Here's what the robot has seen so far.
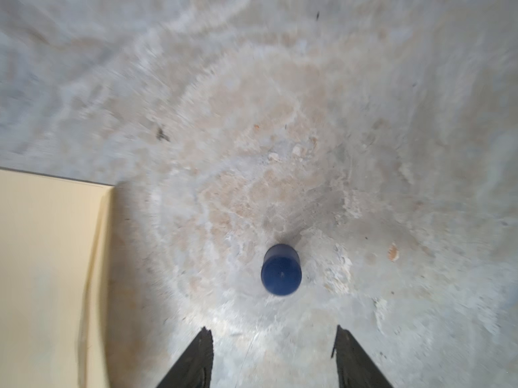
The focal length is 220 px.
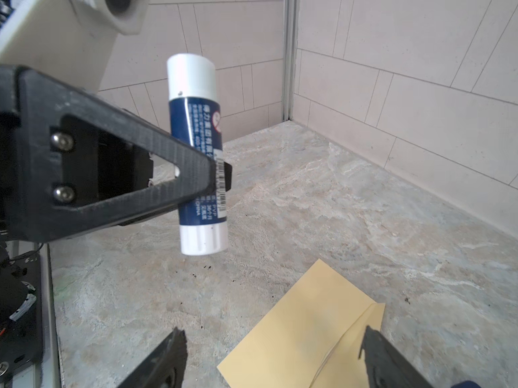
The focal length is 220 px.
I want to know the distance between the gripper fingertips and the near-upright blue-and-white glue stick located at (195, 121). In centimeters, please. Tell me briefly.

I estimate 9.8 centimetres.

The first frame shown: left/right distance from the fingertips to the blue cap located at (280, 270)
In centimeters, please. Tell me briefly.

About 0.6 centimetres right.

